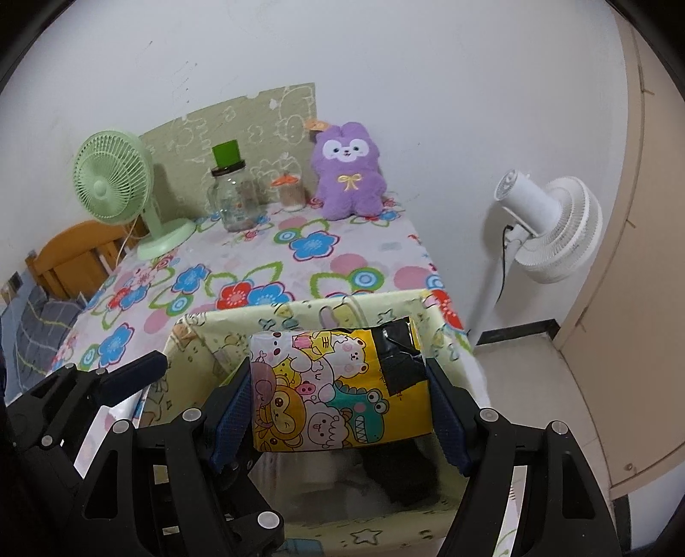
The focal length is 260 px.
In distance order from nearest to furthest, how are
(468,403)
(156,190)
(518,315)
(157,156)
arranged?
(468,403), (157,156), (156,190), (518,315)

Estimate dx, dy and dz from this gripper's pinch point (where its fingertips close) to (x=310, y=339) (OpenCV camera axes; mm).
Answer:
(-13, -18, -24)

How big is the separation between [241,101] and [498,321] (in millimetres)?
1176

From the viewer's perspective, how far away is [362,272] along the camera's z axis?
36.2 cm

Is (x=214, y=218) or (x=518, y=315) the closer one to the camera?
(x=214, y=218)

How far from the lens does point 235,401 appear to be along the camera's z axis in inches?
3.22

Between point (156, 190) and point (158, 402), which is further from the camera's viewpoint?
point (156, 190)

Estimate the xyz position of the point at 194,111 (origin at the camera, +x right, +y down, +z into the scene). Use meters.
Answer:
(-0.341, -0.426, 0.437)

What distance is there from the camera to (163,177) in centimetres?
53.2

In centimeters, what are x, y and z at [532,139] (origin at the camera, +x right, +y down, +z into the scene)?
(51.8, -41.8, 47.8)

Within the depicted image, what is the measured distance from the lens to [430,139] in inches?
20.32

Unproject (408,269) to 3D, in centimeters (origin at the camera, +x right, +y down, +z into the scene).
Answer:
(9.4, -3.3, 35.6)

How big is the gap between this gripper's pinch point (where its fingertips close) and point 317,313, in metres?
0.06

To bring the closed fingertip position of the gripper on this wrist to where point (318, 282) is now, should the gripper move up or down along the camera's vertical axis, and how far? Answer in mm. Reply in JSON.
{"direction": "up", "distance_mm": 51}

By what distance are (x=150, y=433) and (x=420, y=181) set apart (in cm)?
67.1

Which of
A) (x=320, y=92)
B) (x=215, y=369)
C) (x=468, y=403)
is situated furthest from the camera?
(x=320, y=92)

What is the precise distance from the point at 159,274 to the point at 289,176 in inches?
12.99

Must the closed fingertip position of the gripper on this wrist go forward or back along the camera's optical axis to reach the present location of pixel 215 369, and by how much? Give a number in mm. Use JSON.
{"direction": "forward", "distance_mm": 74}

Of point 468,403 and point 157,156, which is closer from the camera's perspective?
point 468,403

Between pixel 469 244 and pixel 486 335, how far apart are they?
20.90 inches

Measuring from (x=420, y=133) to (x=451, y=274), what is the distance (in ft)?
1.45

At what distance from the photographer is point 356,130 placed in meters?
0.48

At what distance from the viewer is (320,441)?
0.295 ft

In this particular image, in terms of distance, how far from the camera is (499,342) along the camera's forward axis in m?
1.06

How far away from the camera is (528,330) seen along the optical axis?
40.51 inches

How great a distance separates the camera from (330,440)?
0.295 feet

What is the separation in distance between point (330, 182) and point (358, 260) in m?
0.19
